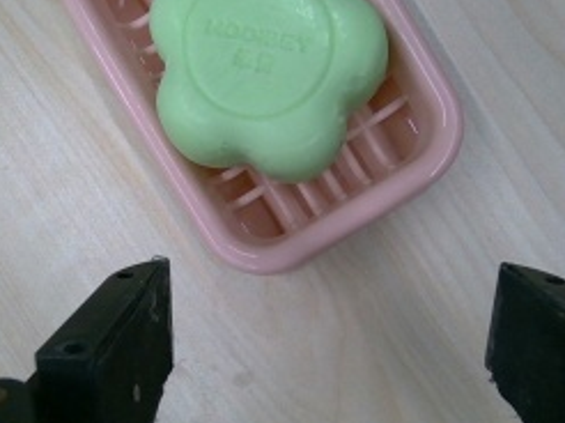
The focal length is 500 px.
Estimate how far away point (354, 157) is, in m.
0.161
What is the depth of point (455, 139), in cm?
14.2
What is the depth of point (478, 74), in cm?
17.1
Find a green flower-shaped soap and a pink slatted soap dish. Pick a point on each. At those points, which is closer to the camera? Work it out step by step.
Green flower-shaped soap: pixel (269, 67), depth ≈ 12.6 cm
Pink slatted soap dish: pixel (336, 214), depth ≈ 14.6 cm
Depths: 12.6 < 14.6
Closer to the camera: green flower-shaped soap
